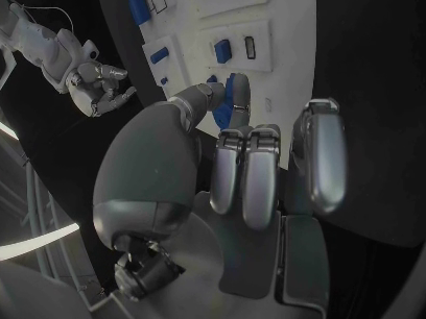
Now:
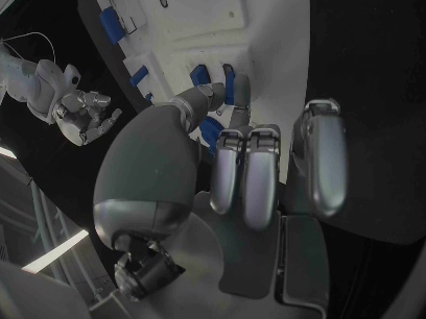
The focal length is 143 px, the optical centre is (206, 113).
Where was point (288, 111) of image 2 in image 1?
[300, 81]
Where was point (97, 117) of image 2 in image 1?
[111, 92]
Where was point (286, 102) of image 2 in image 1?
[298, 73]
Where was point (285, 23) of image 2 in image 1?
[297, 1]
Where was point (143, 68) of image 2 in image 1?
[164, 49]
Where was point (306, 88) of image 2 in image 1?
[315, 57]
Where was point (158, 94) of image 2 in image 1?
[174, 77]
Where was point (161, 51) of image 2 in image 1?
[185, 32]
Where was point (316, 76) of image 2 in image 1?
[323, 46]
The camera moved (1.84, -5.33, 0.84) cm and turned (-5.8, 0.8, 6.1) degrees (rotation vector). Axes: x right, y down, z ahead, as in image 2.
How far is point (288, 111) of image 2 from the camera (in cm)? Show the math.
In image 1: (300, 81)
Lens distortion: too large to triangulate
Depth ≈ 13.3 cm
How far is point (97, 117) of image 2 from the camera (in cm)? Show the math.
In image 1: (111, 92)
Lens distortion: too large to triangulate
Depth ≈ 27.3 cm
